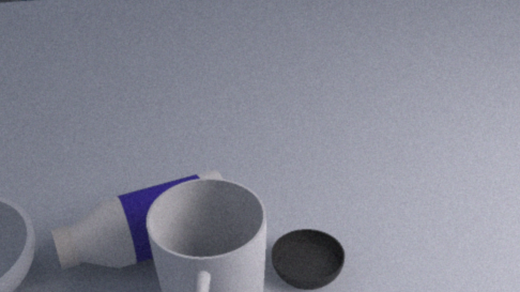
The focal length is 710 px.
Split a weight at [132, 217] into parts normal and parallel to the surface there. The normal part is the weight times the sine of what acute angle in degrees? 58
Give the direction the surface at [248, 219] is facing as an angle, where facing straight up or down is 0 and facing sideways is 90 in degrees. 88
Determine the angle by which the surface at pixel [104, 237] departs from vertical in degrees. 34
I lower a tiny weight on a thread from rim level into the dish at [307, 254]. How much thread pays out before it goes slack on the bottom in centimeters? 1.1
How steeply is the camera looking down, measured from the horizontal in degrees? 37
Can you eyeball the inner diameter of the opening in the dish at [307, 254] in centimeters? 5.0
